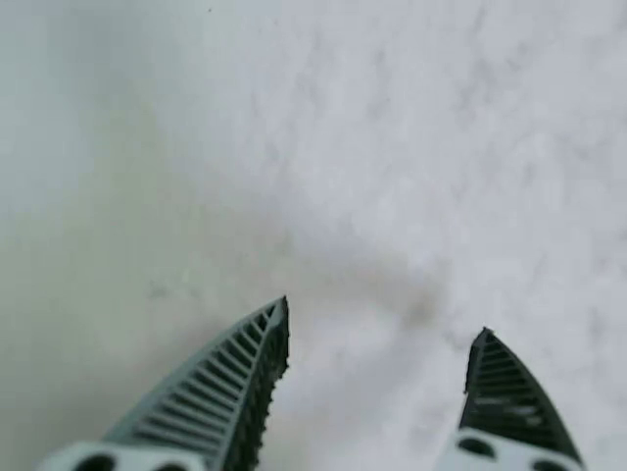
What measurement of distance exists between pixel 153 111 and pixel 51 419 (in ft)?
0.386

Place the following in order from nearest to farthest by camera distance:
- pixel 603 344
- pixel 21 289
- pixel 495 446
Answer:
pixel 495 446 < pixel 603 344 < pixel 21 289

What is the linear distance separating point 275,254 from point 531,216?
8.1cm

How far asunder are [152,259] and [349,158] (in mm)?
77

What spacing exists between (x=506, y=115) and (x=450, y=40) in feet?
0.096

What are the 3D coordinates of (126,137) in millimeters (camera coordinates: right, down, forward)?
(-62, -32, 157)

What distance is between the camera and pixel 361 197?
0.477 feet

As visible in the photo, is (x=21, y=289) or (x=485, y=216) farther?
(x=21, y=289)

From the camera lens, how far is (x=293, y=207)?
0.488 ft

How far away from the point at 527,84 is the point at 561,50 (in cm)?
1.4

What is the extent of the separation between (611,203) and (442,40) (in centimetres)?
7.1

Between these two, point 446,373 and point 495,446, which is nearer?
point 495,446

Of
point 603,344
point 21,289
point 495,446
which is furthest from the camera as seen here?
point 21,289

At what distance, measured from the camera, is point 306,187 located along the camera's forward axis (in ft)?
0.486

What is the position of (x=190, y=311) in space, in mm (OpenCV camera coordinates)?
(-39, 28, 155)

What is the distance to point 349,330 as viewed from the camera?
0.481 feet

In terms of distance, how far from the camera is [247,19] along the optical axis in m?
0.151

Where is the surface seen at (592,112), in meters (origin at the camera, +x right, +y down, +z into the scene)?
(0.087, -0.035, 0.135)

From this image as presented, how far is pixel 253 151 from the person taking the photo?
0.151 metres

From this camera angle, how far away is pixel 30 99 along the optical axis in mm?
161

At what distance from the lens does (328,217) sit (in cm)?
14.7

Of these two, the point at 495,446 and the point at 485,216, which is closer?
the point at 495,446

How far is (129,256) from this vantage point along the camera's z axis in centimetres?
15.8
